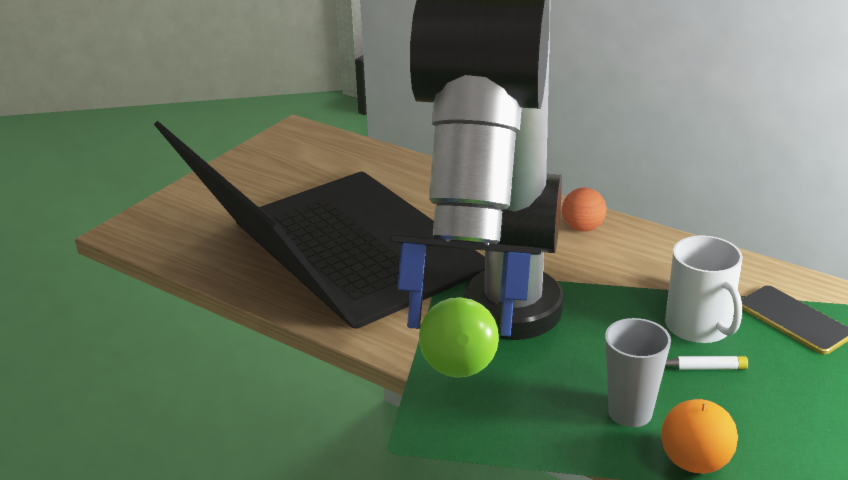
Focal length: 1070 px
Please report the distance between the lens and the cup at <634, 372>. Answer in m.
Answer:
around 1.20 metres
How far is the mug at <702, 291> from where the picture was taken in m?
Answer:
around 1.34 metres
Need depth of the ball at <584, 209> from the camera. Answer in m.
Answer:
around 1.58 metres
